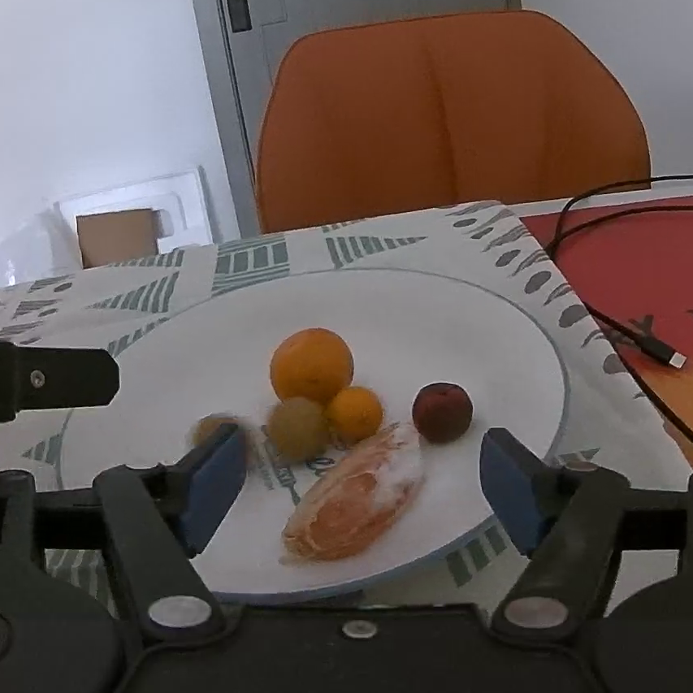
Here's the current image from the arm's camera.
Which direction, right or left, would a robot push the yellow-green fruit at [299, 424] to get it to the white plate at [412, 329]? Right.
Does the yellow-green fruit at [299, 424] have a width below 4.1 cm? Yes.
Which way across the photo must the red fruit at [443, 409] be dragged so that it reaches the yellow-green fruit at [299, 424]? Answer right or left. Left.
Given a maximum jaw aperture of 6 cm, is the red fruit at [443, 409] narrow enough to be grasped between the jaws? Yes.
